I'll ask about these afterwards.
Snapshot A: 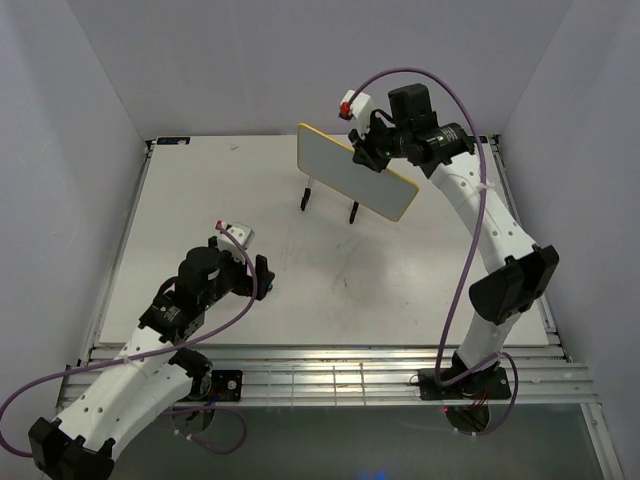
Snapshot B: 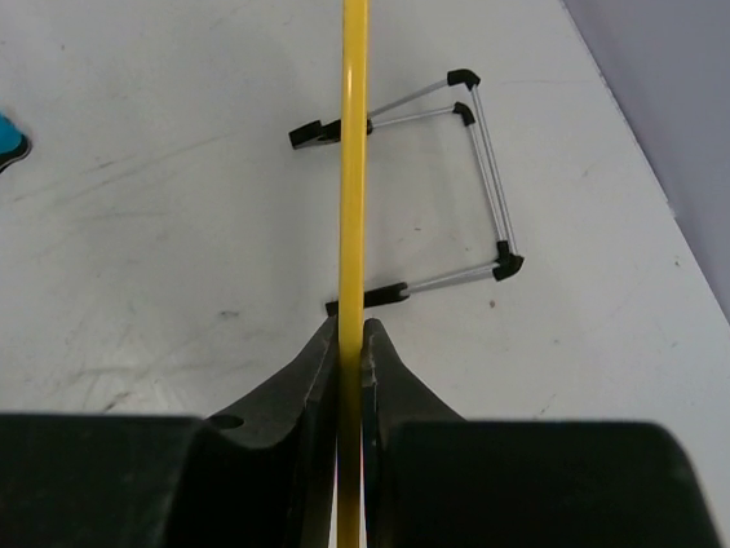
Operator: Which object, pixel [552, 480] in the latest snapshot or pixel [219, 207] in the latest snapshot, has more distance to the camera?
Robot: pixel [219, 207] in the latest snapshot
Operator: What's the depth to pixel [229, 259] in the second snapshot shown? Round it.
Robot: 43cm
